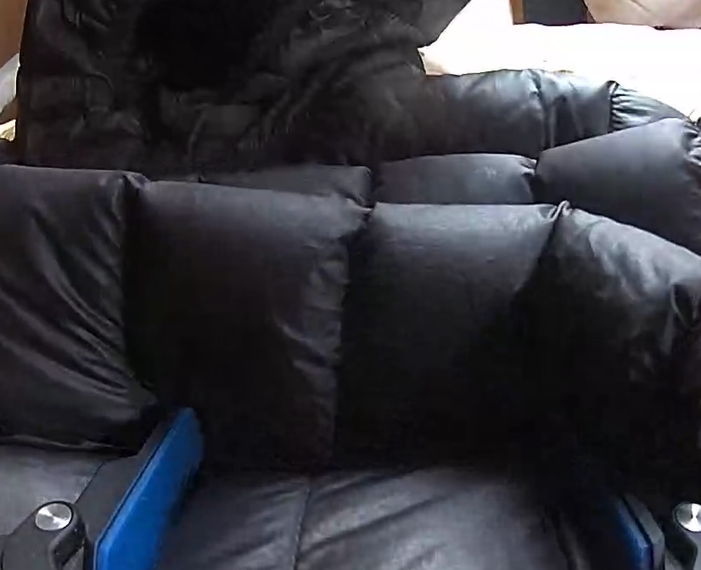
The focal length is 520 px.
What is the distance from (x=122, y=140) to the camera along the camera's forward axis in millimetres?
190

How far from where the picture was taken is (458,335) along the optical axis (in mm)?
104

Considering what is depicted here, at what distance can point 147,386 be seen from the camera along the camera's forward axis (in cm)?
11.8

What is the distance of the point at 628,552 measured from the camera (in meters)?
0.07

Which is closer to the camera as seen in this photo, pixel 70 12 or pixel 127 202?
pixel 127 202

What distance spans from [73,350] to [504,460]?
0.341ft

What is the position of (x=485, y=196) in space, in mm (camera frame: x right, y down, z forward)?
(38, -25, 144)

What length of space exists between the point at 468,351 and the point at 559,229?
0.03 m

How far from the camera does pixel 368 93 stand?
0.18 metres

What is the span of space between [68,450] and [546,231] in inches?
4.80

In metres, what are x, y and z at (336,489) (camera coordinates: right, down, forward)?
(-0.003, 0.043, 0.104)

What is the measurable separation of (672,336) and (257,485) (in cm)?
8.8

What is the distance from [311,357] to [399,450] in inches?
1.17

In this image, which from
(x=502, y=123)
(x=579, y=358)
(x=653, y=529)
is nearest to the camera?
(x=653, y=529)

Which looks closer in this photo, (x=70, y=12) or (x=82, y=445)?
(x=82, y=445)

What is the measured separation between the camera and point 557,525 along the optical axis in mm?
89

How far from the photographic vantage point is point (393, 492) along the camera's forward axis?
0.10 m

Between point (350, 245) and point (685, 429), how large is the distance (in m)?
0.07

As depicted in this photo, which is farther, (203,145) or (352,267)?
(203,145)

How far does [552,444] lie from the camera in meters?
0.10

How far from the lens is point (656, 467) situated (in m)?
0.08

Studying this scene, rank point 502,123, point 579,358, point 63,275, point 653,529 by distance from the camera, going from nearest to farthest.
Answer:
point 653,529 → point 579,358 → point 63,275 → point 502,123

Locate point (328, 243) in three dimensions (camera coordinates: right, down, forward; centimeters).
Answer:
(-0.5, -0.9, 10.8)
